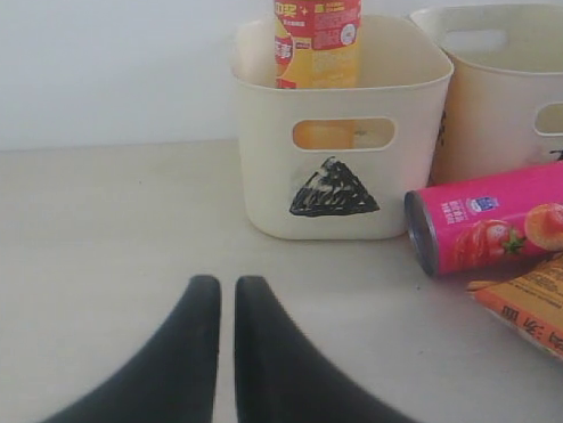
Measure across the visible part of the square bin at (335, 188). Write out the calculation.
True span ≈ 15.6 cm
Edge pixels: (239, 127), (438, 127)
Span in pixels = 438 − 239 = 199 px
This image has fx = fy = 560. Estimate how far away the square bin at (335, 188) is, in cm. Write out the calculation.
Depth = focal length × true span ÷ span in pixels = 560 × 15.6 ÷ 199 = 43.9 cm
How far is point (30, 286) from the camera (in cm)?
45.3
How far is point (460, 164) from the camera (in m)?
0.49
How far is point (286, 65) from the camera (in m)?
0.43
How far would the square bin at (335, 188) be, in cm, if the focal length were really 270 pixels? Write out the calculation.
Depth = focal length × true span ÷ span in pixels = 270 × 15.6 ÷ 199 = 21.2 cm
